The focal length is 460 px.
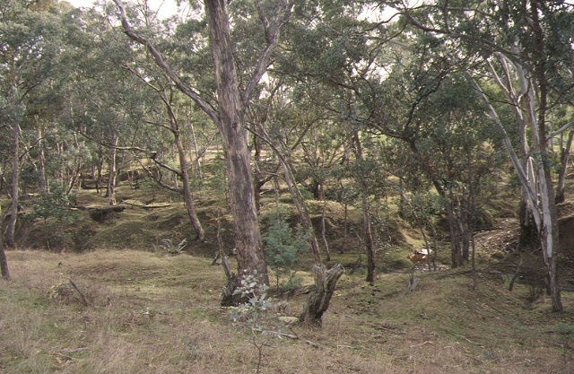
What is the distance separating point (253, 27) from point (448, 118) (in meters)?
7.51

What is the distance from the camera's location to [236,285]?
956 centimetres

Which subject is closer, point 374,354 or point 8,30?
point 374,354

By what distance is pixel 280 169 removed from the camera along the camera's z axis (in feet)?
73.3

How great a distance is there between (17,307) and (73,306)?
85 cm

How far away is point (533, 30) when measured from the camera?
27.8ft

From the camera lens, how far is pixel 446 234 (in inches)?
744

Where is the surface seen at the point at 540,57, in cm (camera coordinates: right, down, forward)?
(461, -235, 841)

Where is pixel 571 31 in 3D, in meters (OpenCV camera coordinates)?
(4.89, -2.66, 7.93)

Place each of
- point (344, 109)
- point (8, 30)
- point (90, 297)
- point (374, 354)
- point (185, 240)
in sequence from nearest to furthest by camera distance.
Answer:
point (374, 354) → point (90, 297) → point (344, 109) → point (8, 30) → point (185, 240)

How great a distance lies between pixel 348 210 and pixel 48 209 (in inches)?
477

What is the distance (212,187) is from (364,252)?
7925mm

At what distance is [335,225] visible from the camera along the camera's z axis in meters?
19.7

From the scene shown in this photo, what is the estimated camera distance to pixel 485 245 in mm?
16500

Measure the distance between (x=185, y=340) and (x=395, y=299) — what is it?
7.02 m

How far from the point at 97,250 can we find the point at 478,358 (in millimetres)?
16848

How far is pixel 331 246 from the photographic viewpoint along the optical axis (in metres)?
18.9

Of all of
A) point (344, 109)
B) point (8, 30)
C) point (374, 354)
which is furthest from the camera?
point (8, 30)

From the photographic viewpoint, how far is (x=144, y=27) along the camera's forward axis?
17.2 meters

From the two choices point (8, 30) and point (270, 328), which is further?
point (8, 30)

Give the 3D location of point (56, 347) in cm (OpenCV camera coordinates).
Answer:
(-276, 192, 552)

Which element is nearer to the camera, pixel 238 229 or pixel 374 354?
pixel 374 354

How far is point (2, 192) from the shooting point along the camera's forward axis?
3014 cm
